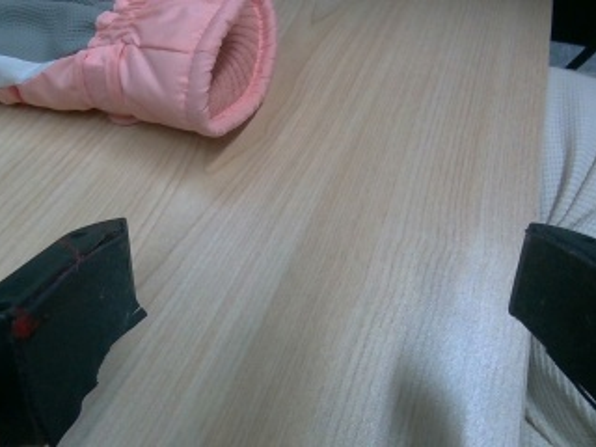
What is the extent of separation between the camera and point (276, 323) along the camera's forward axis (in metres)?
0.13

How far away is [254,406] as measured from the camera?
0.375ft

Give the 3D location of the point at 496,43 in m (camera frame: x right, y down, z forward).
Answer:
(0.108, -0.098, 0.223)

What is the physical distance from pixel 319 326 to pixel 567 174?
0.16 m

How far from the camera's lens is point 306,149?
17.5cm

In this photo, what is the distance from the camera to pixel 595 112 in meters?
0.22

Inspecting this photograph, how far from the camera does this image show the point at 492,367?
0.12 metres

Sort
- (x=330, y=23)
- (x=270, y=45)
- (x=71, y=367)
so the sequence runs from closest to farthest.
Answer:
(x=71, y=367)
(x=270, y=45)
(x=330, y=23)

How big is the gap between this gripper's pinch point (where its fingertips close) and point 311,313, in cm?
2.8

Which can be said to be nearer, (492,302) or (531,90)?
(492,302)

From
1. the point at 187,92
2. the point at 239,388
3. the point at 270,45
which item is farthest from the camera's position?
the point at 270,45

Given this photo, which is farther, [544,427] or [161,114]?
[161,114]

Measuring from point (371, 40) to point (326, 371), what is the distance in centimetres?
18.3

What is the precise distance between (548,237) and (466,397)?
0.06 meters

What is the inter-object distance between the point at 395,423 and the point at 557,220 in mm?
136

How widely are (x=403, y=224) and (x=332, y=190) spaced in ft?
0.10

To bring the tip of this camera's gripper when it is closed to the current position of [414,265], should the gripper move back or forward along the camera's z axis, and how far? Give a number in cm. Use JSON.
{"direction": "forward", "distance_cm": 2.8}

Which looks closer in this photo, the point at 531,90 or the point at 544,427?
the point at 544,427

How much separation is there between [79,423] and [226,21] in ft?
0.47

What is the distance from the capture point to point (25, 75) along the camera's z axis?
171mm

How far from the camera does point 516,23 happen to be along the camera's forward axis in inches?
9.23

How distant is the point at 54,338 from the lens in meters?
0.07

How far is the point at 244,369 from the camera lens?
12.1 centimetres

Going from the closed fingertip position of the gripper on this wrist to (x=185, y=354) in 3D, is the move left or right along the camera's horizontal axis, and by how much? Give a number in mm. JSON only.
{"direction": "left", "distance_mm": 40}

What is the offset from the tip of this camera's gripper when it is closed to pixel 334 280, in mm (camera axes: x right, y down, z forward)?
(6, 12, 24)

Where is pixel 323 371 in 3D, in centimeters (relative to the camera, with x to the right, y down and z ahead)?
(0.7, 4.4, 12.0)

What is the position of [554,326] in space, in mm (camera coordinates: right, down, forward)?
(50, 20, 79)
